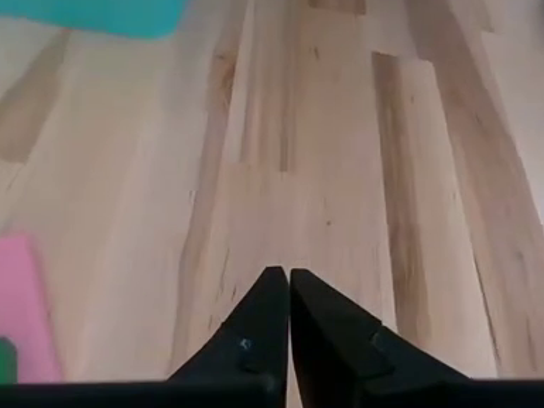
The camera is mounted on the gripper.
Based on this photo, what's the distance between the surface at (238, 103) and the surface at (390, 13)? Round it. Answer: 16 centimeters
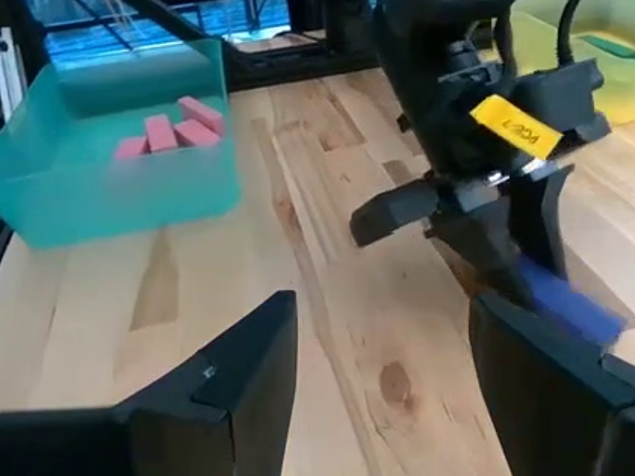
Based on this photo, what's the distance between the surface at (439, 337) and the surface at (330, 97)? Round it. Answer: 36 centimeters
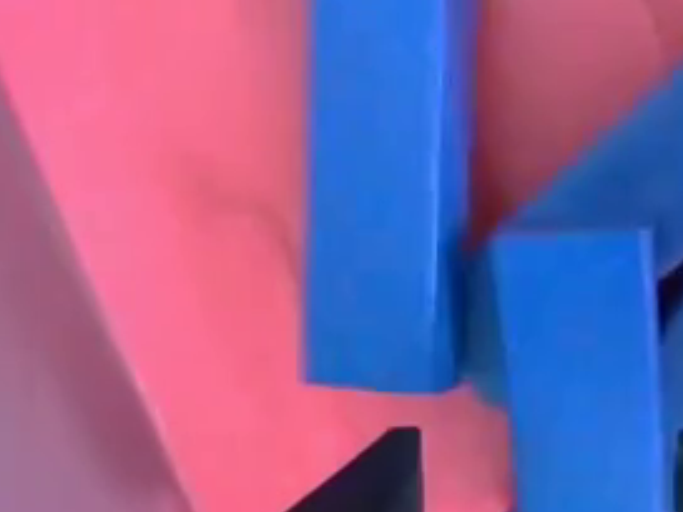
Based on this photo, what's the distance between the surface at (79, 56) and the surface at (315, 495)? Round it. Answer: 13 centimeters
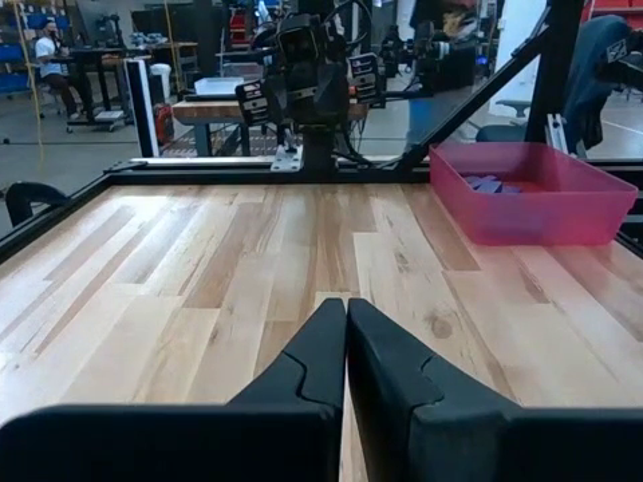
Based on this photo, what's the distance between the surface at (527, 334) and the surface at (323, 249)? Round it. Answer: 24 centimeters
